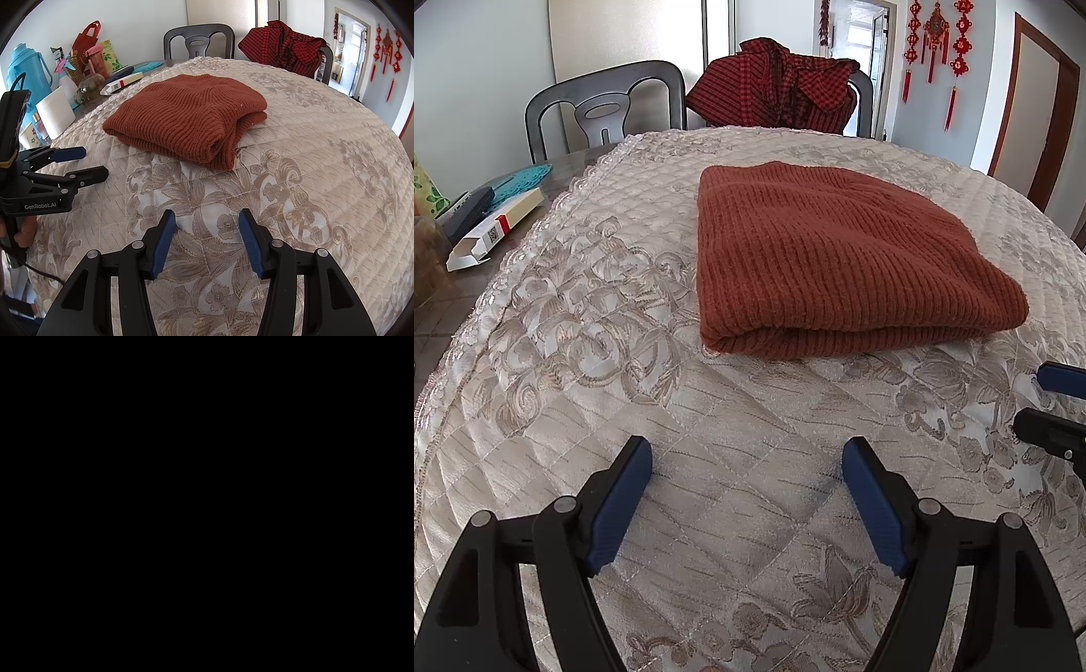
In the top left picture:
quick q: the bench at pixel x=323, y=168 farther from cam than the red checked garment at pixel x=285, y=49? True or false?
False

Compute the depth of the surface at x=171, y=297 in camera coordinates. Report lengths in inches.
~3.2 in

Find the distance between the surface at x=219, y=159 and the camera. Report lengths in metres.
~0.133 m

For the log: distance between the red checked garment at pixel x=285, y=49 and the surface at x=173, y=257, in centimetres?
~79.8 cm

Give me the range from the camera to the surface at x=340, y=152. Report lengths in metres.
~0.152 m

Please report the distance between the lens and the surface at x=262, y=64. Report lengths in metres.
~0.562 m

